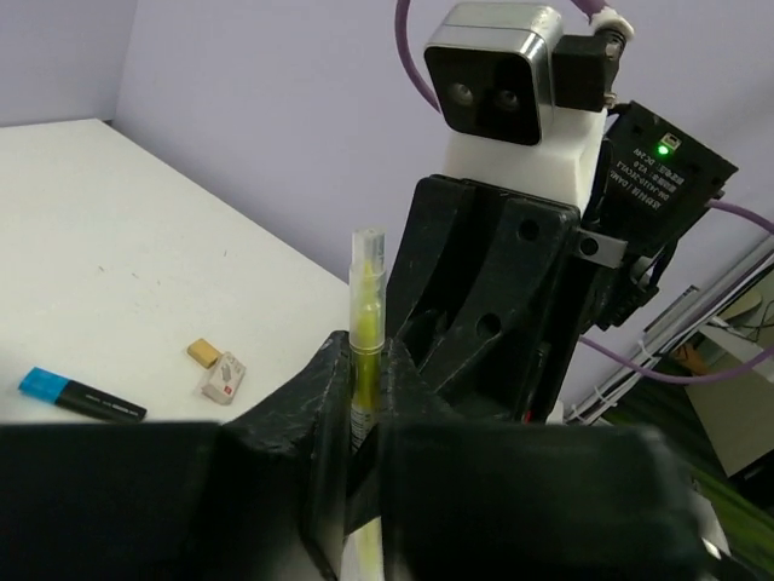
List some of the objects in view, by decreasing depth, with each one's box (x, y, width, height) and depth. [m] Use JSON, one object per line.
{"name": "white eraser", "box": [201, 352, 45, 53], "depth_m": 0.510}
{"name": "blue and black marker", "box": [19, 368, 127, 56], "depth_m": 0.426}

